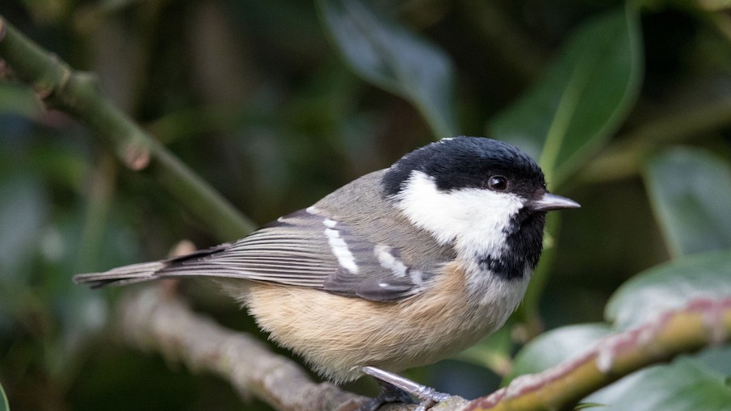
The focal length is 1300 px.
how about the bird at [388, 268], is it farther than 5 in from the camera
Write 1 for yes and 0 for no. Answer: 1
I'd like to know the distance between the surface at [280, 269] and the bird at [388, 268]. Use a full sentence. Answer: distance from the surface at [280, 269] to the bird at [388, 268] is roughly 1.1 in
Work out how far the surface at [321, 330] is from the camera's viewpoint. Use a full sentence. Answer: In this image, the depth of the surface at [321, 330] is roughly 11.3 in.
Find the distance between the surface at [612, 40] and the camera. Use a full sentence. Answer: The surface at [612, 40] lies at roughly 12.3 in from the camera.
The surface at [280, 269]: more than 20 in from the lens or not? Write 1 for yes and 0 for no. Answer: 0
What's the depth to the surface at [370, 202]? Use a full sentence. Answer: Along the camera's viewing axis, the surface at [370, 202] is 11.6 in out.
